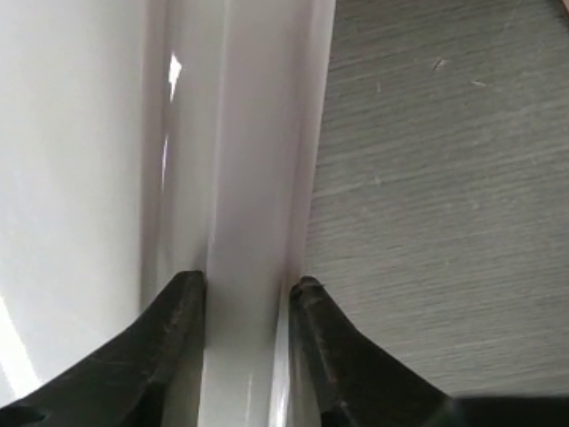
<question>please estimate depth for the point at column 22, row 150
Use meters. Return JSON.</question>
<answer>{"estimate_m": 0.145}</answer>
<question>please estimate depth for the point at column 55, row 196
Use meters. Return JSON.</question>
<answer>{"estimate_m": 0.150}</answer>
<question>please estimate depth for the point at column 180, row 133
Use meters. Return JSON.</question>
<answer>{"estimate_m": 0.150}</answer>
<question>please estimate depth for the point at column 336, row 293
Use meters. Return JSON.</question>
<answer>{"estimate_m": 0.312}</answer>
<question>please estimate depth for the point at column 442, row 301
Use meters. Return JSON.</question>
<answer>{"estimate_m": 0.308}</answer>
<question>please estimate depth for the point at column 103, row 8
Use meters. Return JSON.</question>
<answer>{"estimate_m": 0.137}</answer>
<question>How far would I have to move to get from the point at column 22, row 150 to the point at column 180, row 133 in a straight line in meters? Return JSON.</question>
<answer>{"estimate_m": 0.034}</answer>
